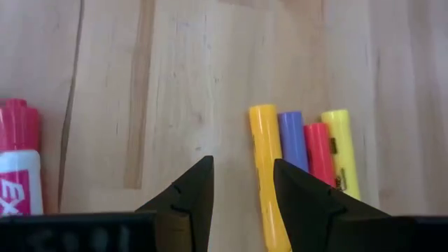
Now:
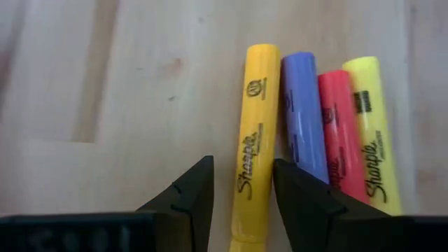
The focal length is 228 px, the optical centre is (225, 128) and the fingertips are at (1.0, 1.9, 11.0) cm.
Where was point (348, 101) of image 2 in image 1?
[326, 145]
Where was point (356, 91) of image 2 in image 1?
[332, 137]
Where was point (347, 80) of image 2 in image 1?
[324, 128]
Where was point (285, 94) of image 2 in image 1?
[282, 141]
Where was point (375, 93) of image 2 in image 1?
[346, 137]
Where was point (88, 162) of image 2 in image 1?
[137, 204]
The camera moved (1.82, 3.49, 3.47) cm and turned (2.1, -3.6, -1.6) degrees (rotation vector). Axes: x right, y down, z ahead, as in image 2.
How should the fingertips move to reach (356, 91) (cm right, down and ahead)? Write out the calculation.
In image 1: (332, 137)
Lens distortion: small
Corrected for the turn = (332, 137) rotated by (-2.1, 3.6, 1.6) degrees = (350, 149)
Parallax in y = 149 − 91 = 58 px
Pixels from centre = 149 − 128 = 21 px
Depth = (focal length × move down − pixels from centre × move ahead) / parallax = (228 × 3.49 − 21 × 3.47) / 58 = (795.72 − 72.87) / 58 = 722.85 / 58 = 12.5 cm
Right of the camera = (x − centre x) × depth / focal length = (356 − 225) × 12.5 / 228 = 7.2 cm
Down from the camera = (y − centre y) × depth / focal length = (91 − 128) × 12.5 / 228 = -2.0 cm
Offset = (right, down, depth) − fingertips = (7.2, -2.0, 12.5) − (1.0, 1.9, 11.0) = (6.2, -3.9, 1.5) cm
Would closing now pinch that exact spot? no
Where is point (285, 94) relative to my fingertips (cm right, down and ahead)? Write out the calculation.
In image 1: (282, 141)
Lens distortion: small
Corrected for the turn = (282, 141) rotated by (-2.1, 3.6, 1.6) degrees = (297, 152)
Parallax in y = 152 − 94 = 58 px
Pixels from centre = 152 − 128 = 24 px
Depth = (focal length × move down − pixels from centre × move ahead) / parallax = (228 × 3.49 − 24 × 3.47) / 58 = (795.72 − 83.28) / 58 = 712.44 / 58 = 12.3 cm
Right of the camera = (x − centre x) × depth / focal length = (285 − 225) × 12.3 / 228 = 3.2 cm
Down from the camera = (y − centre y) × depth / focal length = (94 − 128) × 12.3 / 228 = -1.8 cm
Offset = (right, down, depth) − fingertips = (3.2, -1.8, 12.3) − (1.0, 1.9, 11.0) = (2.2, -3.7, 1.3) cm
Would closing now pinch that exact spot? no
